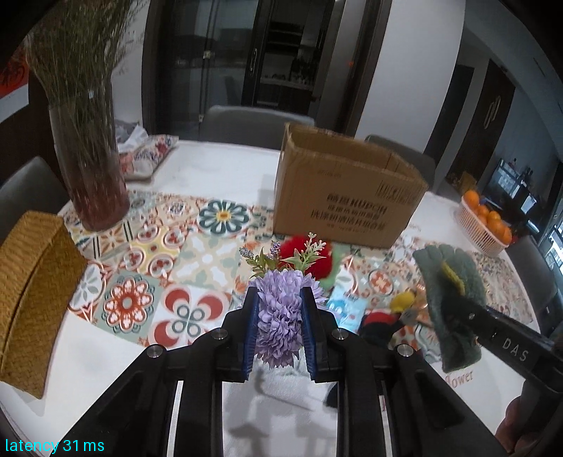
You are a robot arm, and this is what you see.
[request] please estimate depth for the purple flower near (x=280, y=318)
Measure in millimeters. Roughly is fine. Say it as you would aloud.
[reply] one hundred fourteen millimetres
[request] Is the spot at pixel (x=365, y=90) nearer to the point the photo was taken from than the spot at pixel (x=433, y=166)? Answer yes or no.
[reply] no
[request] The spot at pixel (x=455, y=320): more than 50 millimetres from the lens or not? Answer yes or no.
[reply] yes
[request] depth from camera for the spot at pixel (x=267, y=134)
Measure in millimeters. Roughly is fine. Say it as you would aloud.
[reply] six hundred thirteen millimetres
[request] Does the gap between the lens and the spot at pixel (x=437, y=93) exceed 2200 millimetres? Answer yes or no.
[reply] no
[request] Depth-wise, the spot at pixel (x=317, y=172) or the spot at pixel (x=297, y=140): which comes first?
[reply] the spot at pixel (x=317, y=172)
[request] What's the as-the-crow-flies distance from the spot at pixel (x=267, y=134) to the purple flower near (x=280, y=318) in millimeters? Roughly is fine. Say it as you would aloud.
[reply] six hundred twenty-two millimetres
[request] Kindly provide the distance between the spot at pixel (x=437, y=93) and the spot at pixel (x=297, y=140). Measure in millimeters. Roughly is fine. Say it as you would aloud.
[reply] one thousand four hundred seventy-one millimetres
